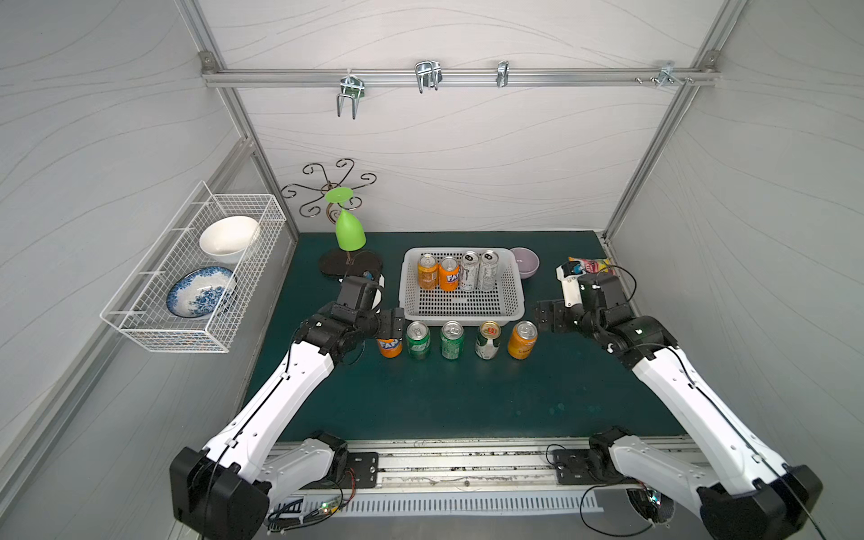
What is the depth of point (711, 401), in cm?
44.4
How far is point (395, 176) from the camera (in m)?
1.086
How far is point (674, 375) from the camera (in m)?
0.473
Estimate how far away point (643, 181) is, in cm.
107.4
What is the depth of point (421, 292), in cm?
107.2
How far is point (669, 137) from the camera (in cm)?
96.0
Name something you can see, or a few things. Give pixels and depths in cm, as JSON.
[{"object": "green can by Fanta", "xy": [452, 331], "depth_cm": 86.3}, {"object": "green soda can", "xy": [418, 332], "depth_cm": 85.7}, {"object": "green gold-top can", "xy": [487, 345], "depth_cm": 86.3}, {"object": "orange yellow drink can", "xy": [524, 335], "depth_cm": 86.5}, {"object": "green plastic wine glass", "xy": [350, 233], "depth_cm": 93.8}, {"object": "black metal cup stand", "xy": [364, 264], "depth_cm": 113.3}]
